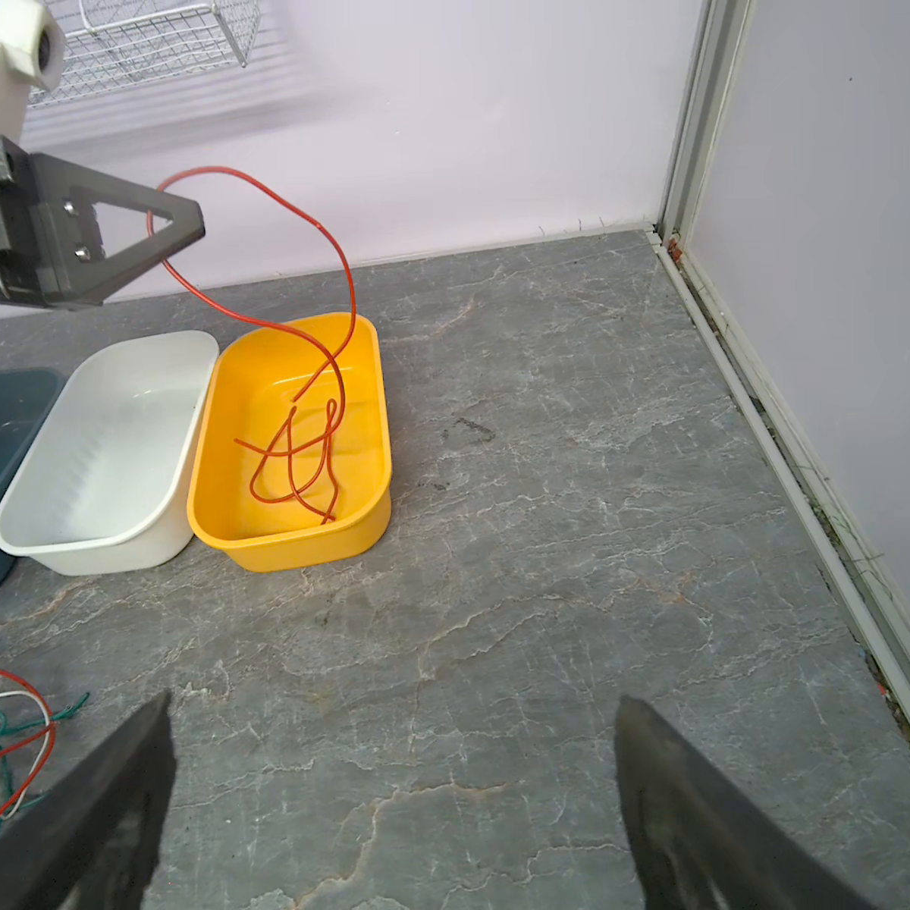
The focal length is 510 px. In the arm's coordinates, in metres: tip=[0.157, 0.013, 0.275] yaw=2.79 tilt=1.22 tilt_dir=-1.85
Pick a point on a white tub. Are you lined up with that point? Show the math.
White tub: pixel (97, 543)
Going straight down, the gripper lands at: (478, 866)
Error right in the picture ~ -0.263 m
Error up in the picture ~ 0.185 m
Picture right, in the arm's axes = (cos(yaw), sin(yaw)) = (cos(2.79), sin(2.79)) = (-0.939, 0.344)
Picture up, in the arm's axes = (-sin(yaw), cos(yaw)) = (-0.344, -0.939)
Move = error right * picture right + error up * picture up = -0.263 * (-0.939, 0.344) + 0.185 * (-0.344, -0.939) = (0.183, -0.264) m
Target = tip + move = (0.157, 0.013) + (0.183, -0.264) = (0.340, -0.251) m
Distance to move = sqrt(0.183**2 + (-0.264)**2) = 0.321 m
Lined up (within 0.02 m)? 0.321 >= 0.02, so no
